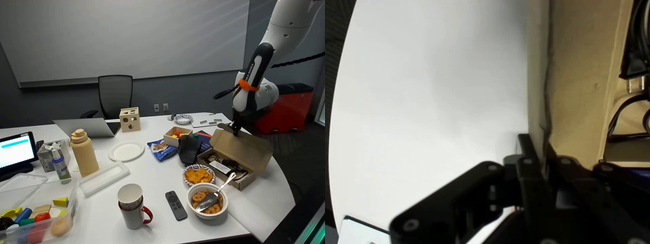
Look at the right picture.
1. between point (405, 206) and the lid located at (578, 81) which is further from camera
point (405, 206)
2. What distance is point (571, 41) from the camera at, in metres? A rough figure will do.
0.15 metres
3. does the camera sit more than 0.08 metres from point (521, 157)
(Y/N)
Y
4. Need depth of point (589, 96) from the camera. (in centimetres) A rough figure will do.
16 centimetres
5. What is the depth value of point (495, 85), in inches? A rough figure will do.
13 inches
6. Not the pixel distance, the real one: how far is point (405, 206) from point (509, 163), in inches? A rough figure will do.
17 inches
